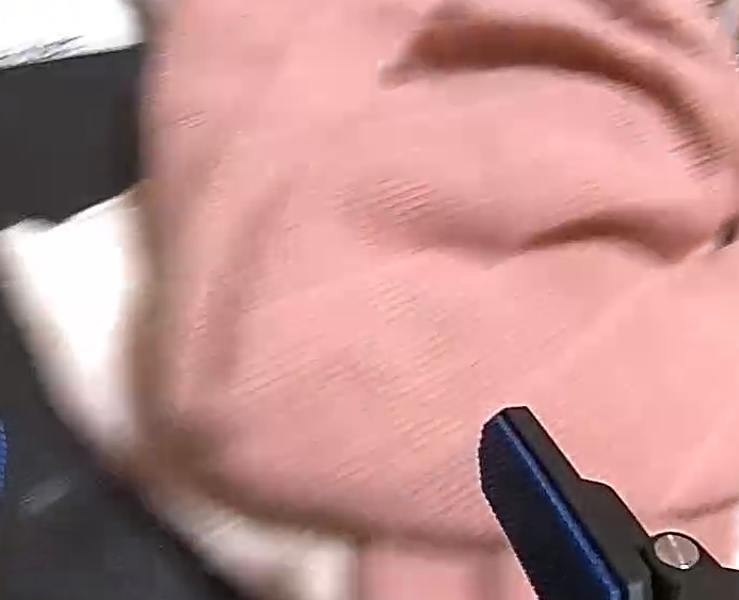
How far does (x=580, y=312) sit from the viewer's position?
22.1 centimetres

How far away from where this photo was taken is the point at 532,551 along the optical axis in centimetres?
9.6

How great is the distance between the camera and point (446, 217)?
0.218 m

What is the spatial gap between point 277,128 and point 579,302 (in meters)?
0.131

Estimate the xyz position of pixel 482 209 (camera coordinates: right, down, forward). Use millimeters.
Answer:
(39, -30, 221)

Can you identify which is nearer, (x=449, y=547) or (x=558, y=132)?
(x=449, y=547)

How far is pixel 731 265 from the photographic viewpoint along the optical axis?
0.273 meters

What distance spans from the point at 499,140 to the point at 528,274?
4.9 centimetres

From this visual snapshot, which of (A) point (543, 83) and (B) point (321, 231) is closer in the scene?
(B) point (321, 231)

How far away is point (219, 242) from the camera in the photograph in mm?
209

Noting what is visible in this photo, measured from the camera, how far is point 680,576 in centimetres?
7.4

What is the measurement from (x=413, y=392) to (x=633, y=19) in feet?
0.709

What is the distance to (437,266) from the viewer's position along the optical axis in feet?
0.707

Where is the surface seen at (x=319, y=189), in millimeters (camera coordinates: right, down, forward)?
(-16, -37, 217)

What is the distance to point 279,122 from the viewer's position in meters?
0.252

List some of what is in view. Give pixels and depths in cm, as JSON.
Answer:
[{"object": "pink garment", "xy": [445, 227], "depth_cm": 21.9}, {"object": "white cloth", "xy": [82, 302], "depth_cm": 25.7}]

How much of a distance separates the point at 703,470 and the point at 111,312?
235mm

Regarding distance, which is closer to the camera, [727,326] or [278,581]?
[278,581]
